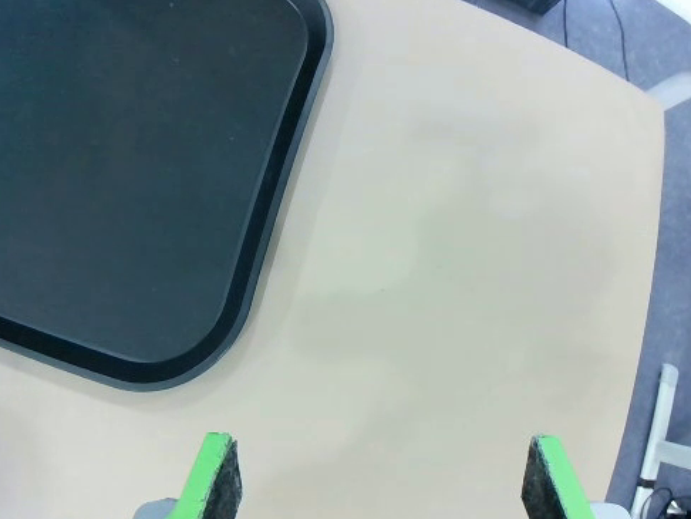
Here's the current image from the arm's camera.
- lens-to-surface at (289, 198) distance: 292 mm
- measured depth of the surface at (636, 98): 352 mm
- the surface at (76, 80) depth value: 275 mm
- camera-to-surface at (670, 241) distance: 1269 mm
- camera range to the surface at (12, 141): 264 mm
